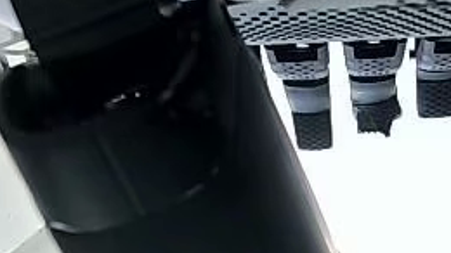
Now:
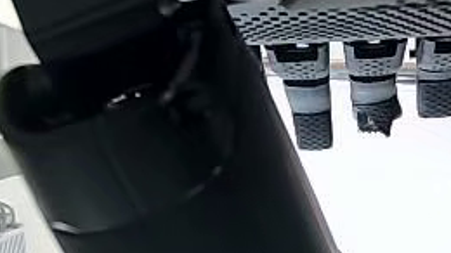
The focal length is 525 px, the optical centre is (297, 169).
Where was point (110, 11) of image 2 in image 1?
on the gripper
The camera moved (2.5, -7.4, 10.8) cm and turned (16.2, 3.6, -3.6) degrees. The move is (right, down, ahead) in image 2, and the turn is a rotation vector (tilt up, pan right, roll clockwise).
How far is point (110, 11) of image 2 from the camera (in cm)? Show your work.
Same point in image 1: it moves with the camera, so can't triangulate
Depth by eye ≈ 5.3 cm
